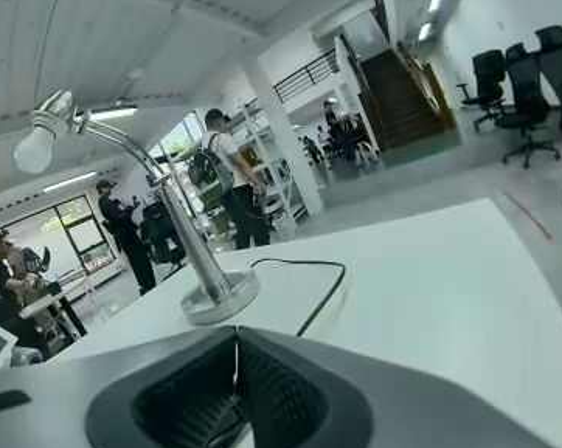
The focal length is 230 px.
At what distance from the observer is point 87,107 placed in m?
2.317

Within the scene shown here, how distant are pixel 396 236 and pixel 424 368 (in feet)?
0.819

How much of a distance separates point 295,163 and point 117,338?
3.239m

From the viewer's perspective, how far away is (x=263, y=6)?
7.390ft

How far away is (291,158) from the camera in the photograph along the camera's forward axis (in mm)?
3360

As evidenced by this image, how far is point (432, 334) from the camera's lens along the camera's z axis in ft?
0.634

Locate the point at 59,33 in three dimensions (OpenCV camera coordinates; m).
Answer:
(-1.822, -1.681, 1.088)

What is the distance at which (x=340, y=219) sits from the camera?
2854 mm

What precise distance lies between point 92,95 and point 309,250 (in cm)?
347.4

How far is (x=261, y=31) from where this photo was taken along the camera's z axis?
8.721 ft

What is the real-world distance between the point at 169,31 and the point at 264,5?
1.218m

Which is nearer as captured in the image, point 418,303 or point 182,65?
point 418,303

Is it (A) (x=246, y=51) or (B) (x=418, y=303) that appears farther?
(A) (x=246, y=51)

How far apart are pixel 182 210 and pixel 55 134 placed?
22.7 cm

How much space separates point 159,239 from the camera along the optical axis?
110.01 inches

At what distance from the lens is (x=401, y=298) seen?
0.254 metres

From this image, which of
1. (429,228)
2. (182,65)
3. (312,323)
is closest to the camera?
(312,323)

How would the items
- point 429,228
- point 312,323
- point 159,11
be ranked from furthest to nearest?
point 159,11
point 429,228
point 312,323

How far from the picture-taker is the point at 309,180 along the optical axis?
342.3 cm

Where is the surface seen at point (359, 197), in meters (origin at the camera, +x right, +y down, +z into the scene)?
(1.114, -0.365, 3.312)

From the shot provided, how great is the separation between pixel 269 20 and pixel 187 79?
5.135ft

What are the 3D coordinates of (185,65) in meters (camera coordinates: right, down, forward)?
(-1.305, -2.317, 2.792)
